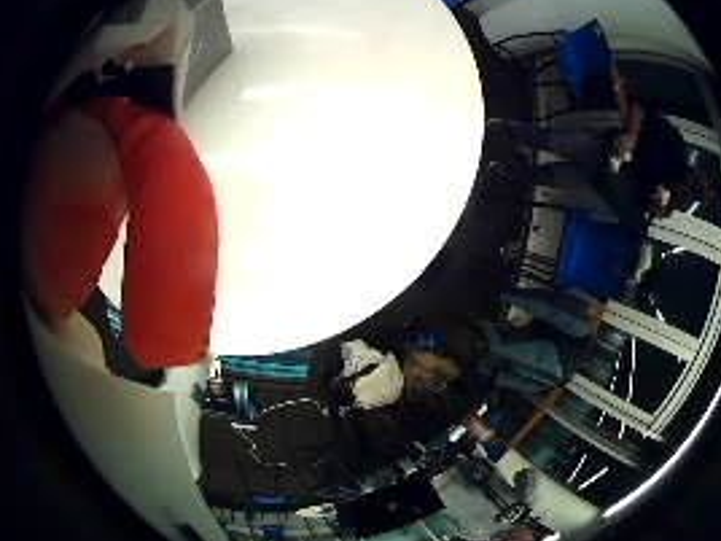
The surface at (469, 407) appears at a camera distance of 79.9 cm.
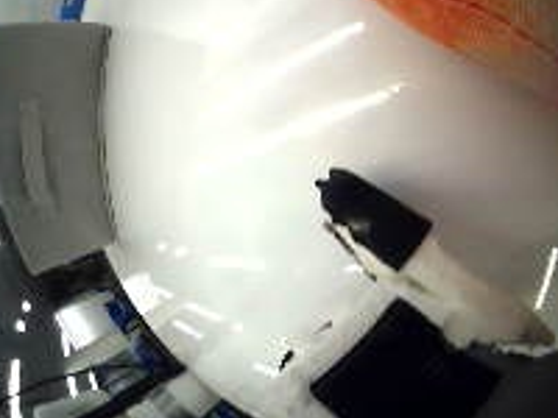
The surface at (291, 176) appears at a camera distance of 7.4 cm.
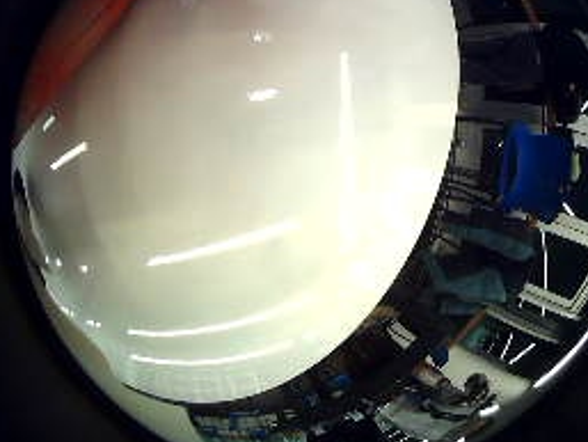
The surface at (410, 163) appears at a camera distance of 8.1 cm.
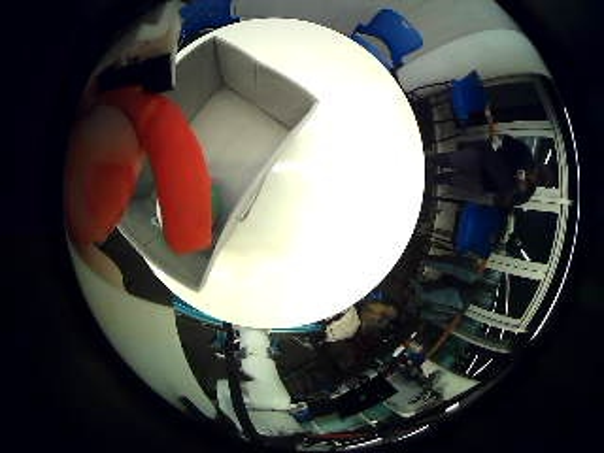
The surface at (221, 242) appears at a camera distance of 14.3 cm.
